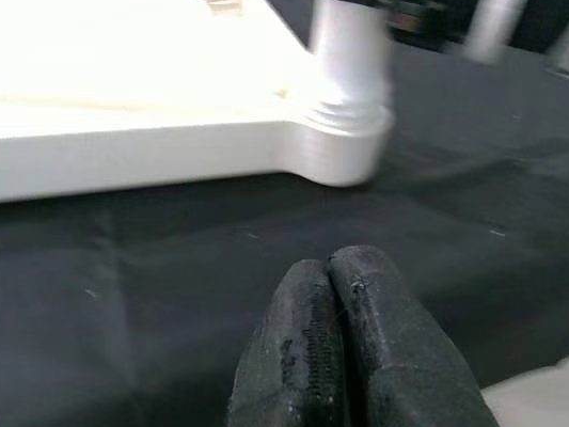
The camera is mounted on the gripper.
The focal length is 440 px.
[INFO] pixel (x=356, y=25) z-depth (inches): 7.6
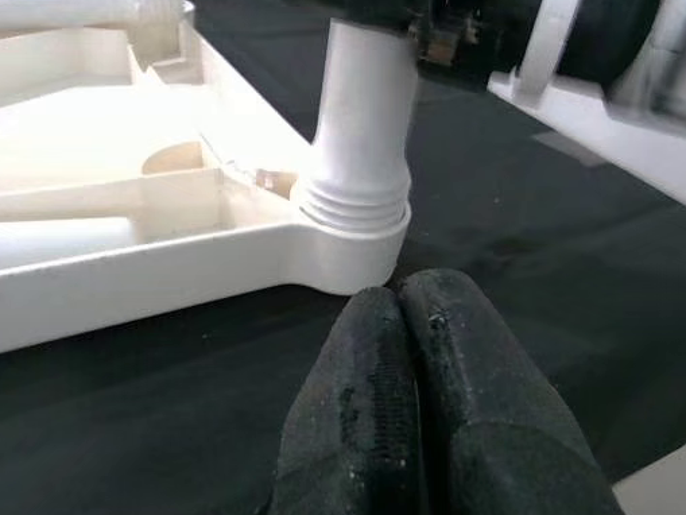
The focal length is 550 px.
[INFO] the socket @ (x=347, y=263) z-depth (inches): 9.7
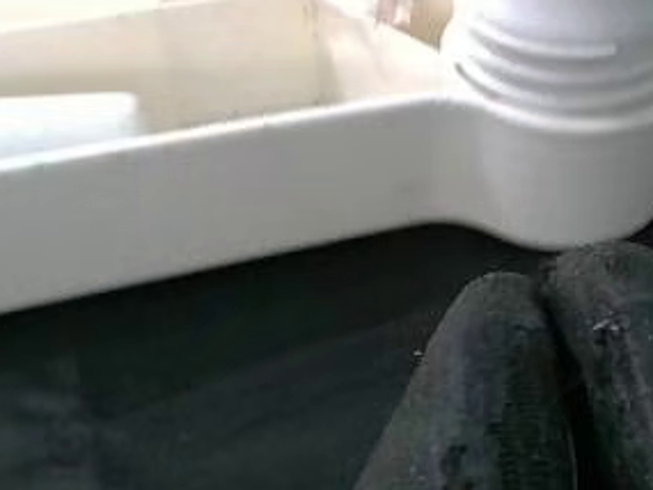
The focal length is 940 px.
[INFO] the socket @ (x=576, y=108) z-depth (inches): 6.8
